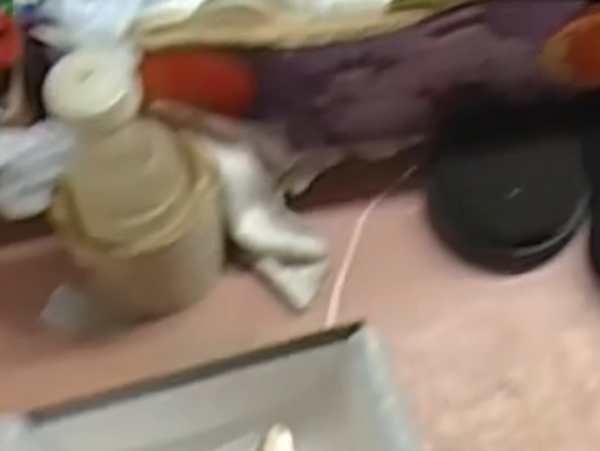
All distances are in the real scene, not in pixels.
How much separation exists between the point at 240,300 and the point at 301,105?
11.9cm

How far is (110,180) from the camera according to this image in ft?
1.882

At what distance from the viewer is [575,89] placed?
665 mm

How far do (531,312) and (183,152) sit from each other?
0.713ft

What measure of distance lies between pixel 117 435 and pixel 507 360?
0.216 m

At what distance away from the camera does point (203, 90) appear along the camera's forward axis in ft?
2.125

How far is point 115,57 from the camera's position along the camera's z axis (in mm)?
542

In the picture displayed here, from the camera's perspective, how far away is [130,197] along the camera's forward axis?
58.3 cm

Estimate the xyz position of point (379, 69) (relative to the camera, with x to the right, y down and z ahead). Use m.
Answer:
(0.044, -0.087, 0.635)

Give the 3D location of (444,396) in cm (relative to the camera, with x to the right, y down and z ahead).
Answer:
(8.0, 9.4, 64.2)

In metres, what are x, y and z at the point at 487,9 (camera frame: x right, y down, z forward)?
(0.099, -0.114, 0.598)

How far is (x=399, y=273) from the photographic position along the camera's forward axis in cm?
67.4

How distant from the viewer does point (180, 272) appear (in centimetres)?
67.0

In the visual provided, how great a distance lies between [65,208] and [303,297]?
0.142 meters

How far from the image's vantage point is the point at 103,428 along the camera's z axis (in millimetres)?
602

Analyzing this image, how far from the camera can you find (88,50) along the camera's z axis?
1.792ft

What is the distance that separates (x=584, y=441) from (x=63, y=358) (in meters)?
0.299
